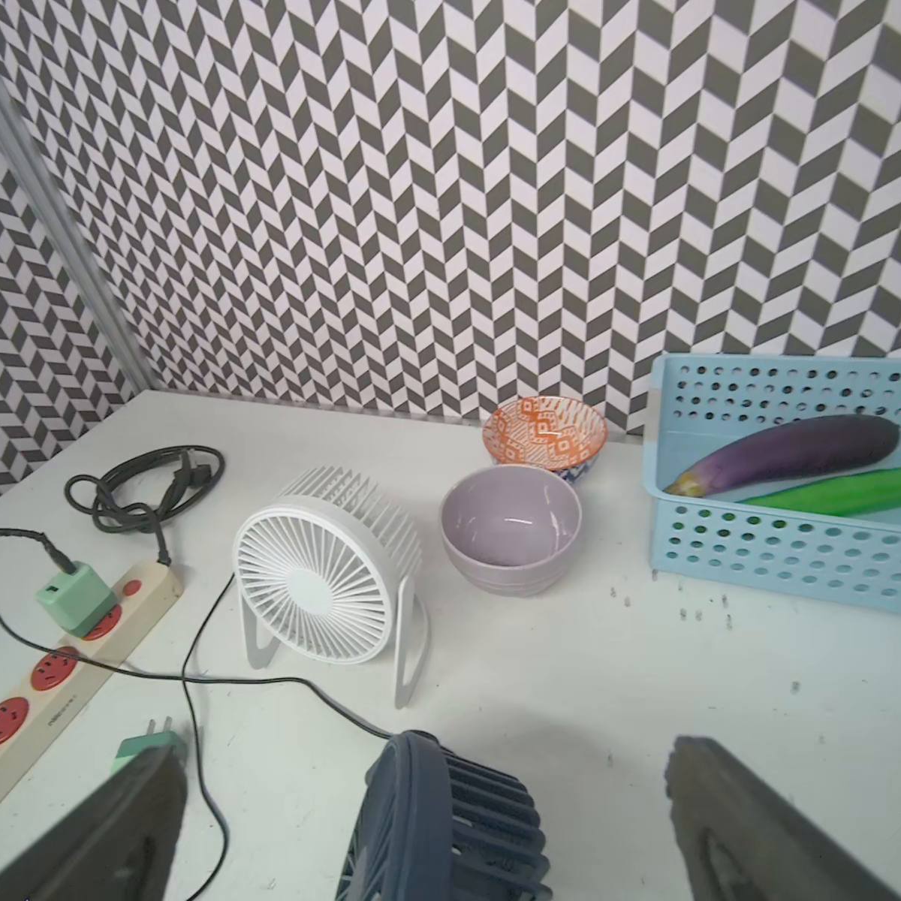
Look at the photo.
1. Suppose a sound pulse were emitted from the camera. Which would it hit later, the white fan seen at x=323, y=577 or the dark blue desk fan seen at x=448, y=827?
the white fan
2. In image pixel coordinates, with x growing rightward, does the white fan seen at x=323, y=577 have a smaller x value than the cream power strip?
no
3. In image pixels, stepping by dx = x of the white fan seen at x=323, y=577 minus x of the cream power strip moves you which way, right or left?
right
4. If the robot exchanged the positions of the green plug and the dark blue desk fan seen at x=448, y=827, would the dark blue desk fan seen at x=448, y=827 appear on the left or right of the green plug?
left
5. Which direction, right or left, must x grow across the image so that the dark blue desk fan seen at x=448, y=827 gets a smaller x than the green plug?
left
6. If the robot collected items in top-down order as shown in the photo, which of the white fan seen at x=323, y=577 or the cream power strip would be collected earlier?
the white fan
